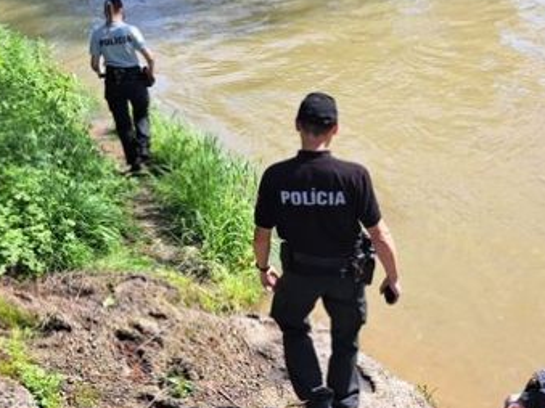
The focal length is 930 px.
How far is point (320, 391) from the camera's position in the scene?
15.4 ft

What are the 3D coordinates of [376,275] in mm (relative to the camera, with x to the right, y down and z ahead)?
(777, 530, 6959)

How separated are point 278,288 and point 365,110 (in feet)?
20.4

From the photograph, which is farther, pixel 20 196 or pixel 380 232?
pixel 20 196

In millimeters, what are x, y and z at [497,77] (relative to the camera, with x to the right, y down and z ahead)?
(2795, -1570, 11523)

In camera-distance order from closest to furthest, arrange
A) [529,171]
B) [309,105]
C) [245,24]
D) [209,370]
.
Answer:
[309,105] → [209,370] → [529,171] → [245,24]

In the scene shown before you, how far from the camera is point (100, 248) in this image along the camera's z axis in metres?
6.18

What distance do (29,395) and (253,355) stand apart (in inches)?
60.8

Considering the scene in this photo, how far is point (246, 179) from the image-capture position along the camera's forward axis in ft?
25.9

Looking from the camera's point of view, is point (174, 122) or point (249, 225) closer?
point (249, 225)

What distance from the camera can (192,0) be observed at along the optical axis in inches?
663

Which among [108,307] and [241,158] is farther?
[241,158]

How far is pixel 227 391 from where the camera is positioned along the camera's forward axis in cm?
495

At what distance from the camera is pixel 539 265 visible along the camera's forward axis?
7064 millimetres

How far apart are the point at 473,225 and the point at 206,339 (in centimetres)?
323

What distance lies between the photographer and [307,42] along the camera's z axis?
44.5 feet

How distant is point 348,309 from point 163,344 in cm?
111

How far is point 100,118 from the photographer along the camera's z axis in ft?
33.3

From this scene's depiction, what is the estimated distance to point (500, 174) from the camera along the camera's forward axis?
28.6 ft

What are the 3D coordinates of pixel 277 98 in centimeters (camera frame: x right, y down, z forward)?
(6, -129, 1125)

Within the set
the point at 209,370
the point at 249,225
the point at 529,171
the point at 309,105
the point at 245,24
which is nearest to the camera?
the point at 309,105

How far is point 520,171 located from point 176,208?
343cm

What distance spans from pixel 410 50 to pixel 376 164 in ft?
14.3
